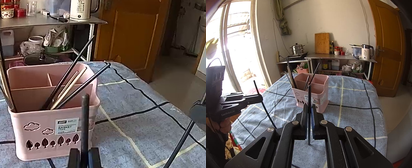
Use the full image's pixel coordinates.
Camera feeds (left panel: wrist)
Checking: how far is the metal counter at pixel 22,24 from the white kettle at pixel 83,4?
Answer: approx 0.43 meters
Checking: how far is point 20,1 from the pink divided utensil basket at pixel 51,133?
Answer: approx 1.43 meters
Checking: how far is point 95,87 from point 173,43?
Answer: approx 3.51 meters
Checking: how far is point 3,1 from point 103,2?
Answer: approx 0.78 meters
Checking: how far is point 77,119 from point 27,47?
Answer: approx 1.33 meters
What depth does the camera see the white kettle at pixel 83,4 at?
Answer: Looks like 1.24 meters.
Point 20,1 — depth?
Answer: Roughly 1.37 meters.
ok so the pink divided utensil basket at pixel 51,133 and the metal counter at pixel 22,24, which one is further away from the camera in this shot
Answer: The metal counter lies farther out.
